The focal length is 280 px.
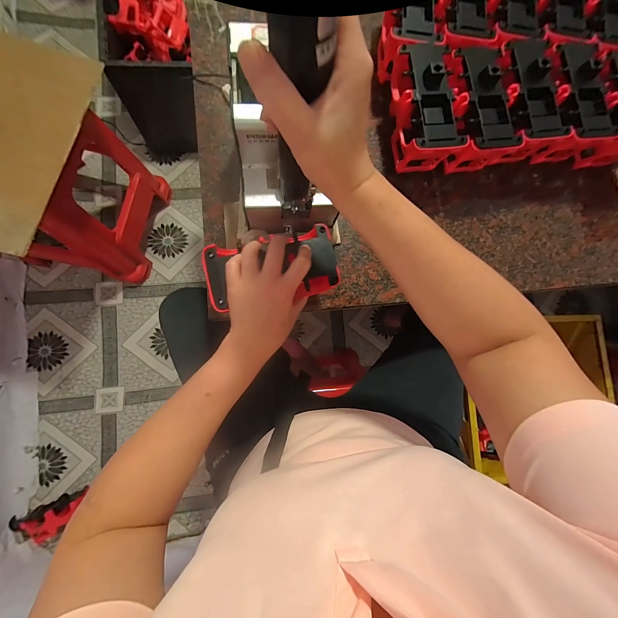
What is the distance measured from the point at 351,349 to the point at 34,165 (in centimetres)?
100.1

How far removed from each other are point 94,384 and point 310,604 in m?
1.152

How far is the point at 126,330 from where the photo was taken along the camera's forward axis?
1.042 meters

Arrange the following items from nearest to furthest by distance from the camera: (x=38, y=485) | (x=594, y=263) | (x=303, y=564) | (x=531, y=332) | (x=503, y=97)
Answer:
(x=303, y=564) → (x=531, y=332) → (x=503, y=97) → (x=594, y=263) → (x=38, y=485)

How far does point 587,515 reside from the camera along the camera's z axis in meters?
0.156

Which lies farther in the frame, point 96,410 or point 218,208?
point 96,410

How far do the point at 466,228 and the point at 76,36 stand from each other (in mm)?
1842

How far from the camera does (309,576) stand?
0.567 ft

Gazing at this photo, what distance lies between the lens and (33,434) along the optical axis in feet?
3.169

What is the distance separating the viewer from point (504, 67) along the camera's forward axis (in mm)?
412

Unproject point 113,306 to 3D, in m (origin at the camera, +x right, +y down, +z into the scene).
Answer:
(-0.726, -0.010, 1.042)

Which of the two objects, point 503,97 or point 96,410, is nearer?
point 503,97

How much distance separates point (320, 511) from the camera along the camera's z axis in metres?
0.213

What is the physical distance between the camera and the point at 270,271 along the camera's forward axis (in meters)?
0.303

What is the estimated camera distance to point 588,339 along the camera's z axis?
847 millimetres

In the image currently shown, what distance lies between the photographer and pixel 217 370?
0.298m

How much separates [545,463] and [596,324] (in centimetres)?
94.4

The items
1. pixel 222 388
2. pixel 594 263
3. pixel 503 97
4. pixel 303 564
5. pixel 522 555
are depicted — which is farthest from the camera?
pixel 594 263

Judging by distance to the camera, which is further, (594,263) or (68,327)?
(68,327)

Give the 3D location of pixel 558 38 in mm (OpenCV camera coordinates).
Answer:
(372, -404, 418)

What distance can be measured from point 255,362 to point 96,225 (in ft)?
2.511

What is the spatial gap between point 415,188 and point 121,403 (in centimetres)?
114.3

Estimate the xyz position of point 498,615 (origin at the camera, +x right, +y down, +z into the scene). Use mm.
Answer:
(93, 151, 138)
